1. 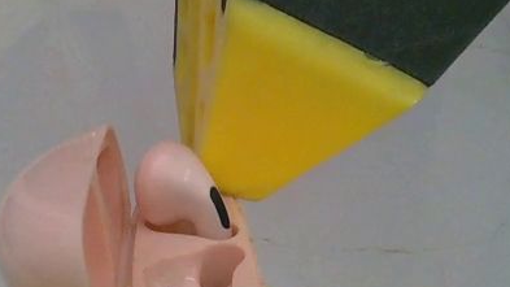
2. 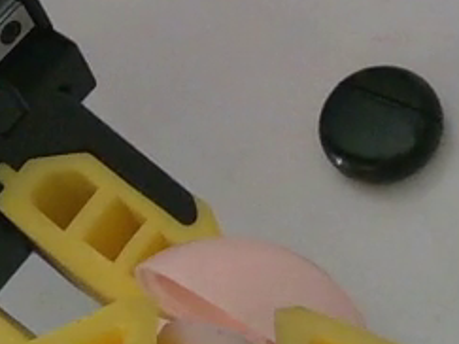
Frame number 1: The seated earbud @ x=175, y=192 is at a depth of 8.3 cm.
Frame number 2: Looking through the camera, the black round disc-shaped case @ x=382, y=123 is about 29.0 cm away.
